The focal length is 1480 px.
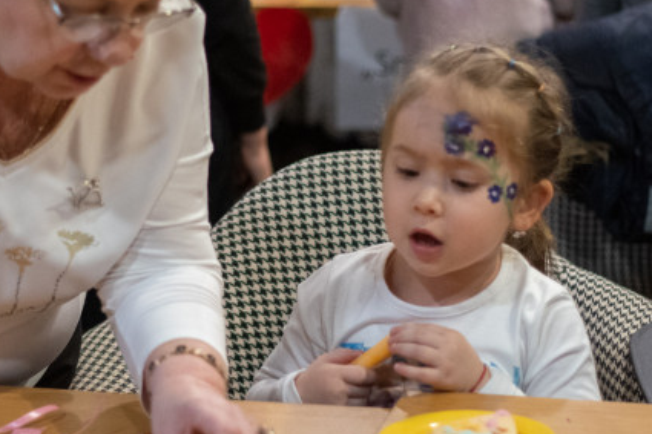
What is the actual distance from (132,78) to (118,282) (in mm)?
227

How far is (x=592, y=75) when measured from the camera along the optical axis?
9.09ft

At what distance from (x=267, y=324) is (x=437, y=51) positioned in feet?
1.57

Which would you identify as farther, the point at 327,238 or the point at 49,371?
the point at 327,238

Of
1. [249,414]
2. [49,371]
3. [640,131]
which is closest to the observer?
[249,414]

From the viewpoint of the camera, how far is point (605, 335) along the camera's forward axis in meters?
2.08

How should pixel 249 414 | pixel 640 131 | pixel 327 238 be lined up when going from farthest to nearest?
pixel 640 131, pixel 327 238, pixel 249 414

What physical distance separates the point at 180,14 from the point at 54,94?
0.75 feet

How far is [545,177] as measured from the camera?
6.54 feet

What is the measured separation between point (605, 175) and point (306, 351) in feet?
3.44

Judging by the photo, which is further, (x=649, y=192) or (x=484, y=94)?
(x=649, y=192)

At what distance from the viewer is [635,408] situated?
59.2 inches

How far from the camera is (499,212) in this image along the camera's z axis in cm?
185

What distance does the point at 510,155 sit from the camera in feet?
6.17

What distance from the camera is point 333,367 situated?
5.47 ft

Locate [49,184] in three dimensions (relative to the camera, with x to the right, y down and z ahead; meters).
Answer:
(-0.29, -0.03, 1.53)

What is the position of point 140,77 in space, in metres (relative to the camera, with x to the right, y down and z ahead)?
(-0.20, -0.15, 1.57)

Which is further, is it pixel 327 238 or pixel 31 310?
pixel 327 238

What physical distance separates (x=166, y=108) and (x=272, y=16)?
2921mm

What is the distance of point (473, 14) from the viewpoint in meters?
3.58

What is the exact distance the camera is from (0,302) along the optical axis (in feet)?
5.15

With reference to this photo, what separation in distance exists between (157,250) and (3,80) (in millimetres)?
268

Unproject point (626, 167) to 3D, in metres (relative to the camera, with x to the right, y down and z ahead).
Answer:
(0.56, -0.09, 2.83)
